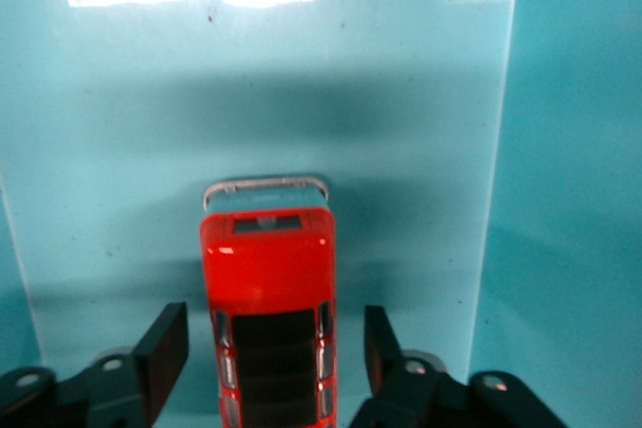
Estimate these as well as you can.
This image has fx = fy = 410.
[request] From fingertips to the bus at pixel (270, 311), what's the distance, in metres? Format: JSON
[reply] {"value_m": 0.027}
